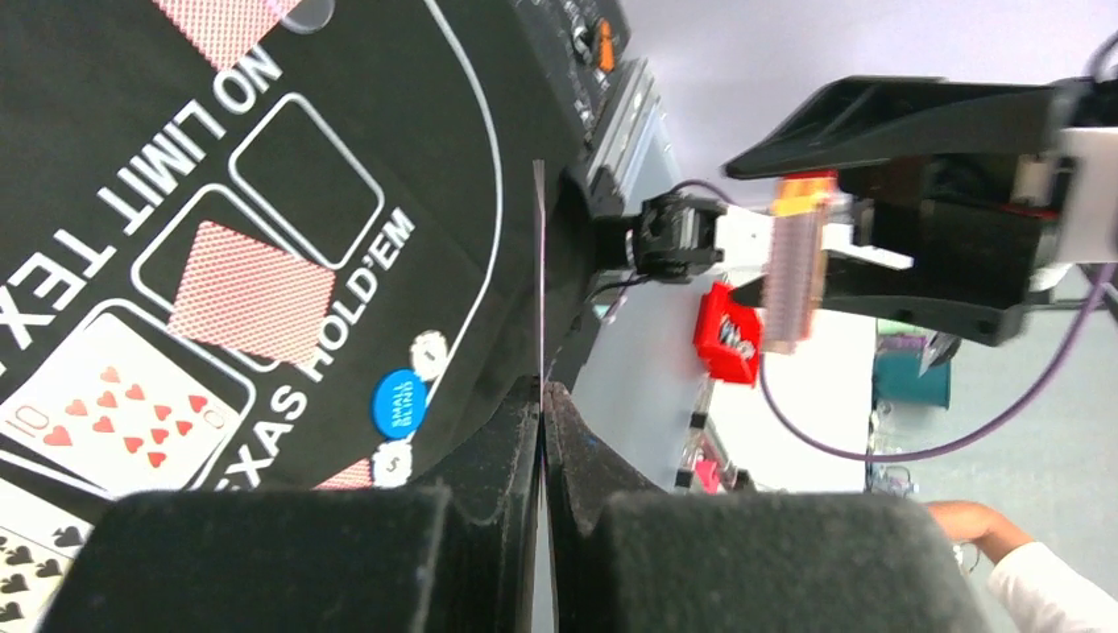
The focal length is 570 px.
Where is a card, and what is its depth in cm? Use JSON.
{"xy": [114, 414], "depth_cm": 27.1}
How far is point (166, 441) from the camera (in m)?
0.290
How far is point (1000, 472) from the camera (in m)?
2.278
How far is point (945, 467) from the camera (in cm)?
236.7
